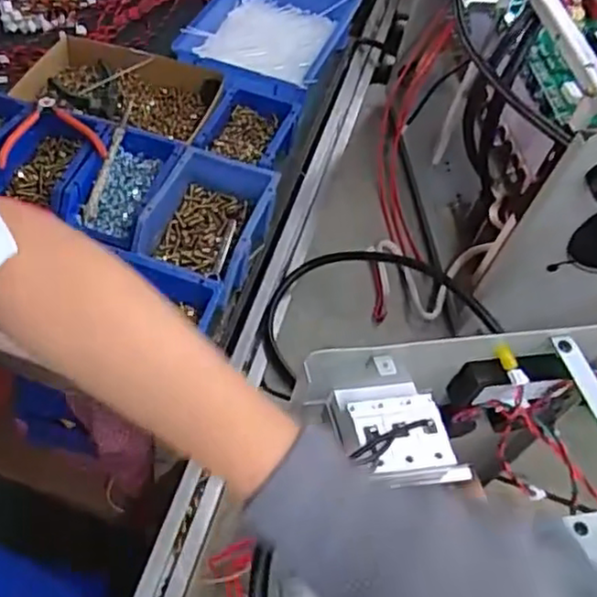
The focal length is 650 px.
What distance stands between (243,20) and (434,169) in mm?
393

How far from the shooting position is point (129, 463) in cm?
81.5

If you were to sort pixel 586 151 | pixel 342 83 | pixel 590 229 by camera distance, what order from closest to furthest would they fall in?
1. pixel 586 151
2. pixel 590 229
3. pixel 342 83

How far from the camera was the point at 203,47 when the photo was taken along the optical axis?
93.9cm

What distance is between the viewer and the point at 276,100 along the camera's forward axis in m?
0.878

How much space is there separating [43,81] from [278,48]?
14.39 inches

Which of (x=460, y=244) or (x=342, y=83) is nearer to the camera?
(x=460, y=244)

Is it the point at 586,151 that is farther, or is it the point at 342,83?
the point at 342,83

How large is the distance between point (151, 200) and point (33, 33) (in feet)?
1.628

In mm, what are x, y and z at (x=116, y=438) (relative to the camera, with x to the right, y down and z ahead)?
(-227, 168, 779)

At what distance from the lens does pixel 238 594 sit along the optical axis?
1.940 feet

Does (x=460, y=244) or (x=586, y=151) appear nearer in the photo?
(x=586, y=151)

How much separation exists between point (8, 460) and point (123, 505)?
0.192 meters

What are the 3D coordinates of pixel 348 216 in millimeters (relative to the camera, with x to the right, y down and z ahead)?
(61, -118, 927)

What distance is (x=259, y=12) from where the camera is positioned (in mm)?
1025

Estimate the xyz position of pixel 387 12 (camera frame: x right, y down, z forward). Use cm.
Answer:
(15.2, -52.3, 118.4)

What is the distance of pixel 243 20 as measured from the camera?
1015 millimetres

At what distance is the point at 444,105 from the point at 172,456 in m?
0.569

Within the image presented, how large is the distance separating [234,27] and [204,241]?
443mm

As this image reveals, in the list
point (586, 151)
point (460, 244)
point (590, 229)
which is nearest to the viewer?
point (586, 151)

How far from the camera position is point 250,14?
40.28 inches

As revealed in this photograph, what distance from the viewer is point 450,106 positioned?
88.2 cm

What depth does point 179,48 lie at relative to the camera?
0.892 meters
